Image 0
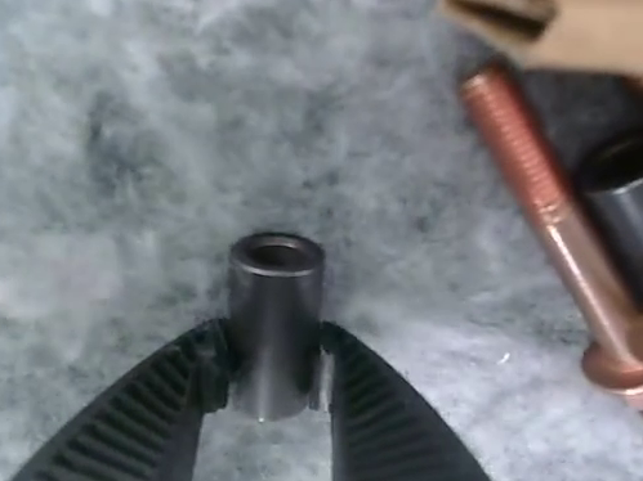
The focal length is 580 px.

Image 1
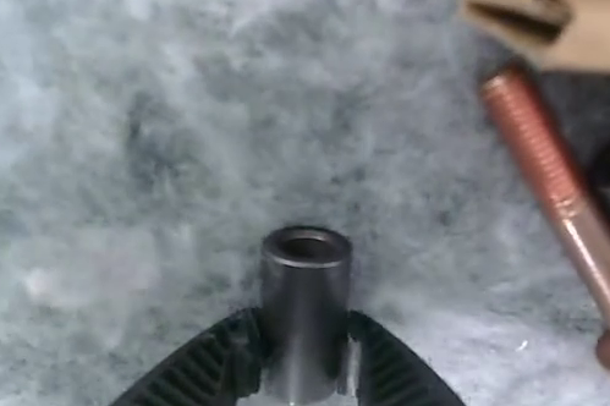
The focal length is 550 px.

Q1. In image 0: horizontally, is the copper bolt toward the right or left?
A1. right

